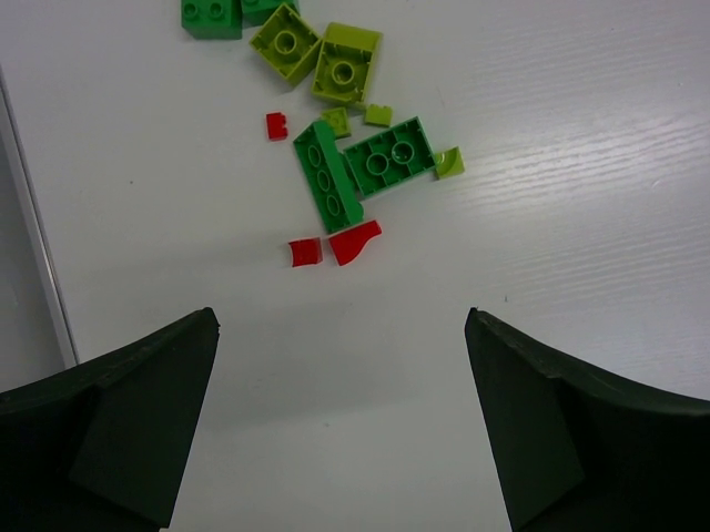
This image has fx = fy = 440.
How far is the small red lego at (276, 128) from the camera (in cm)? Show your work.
Physical size ≈ 1.7 cm
Endpoints: (275, 113), (278, 140)
Size in the image = √((278 − 275)² + (140 − 113)²) = 27 px
Depth = focal length × physical size / size in the image = 440 × 1.7 / 27 = 27.7 cm
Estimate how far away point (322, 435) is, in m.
0.30
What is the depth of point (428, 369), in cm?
28.8
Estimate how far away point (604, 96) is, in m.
0.26
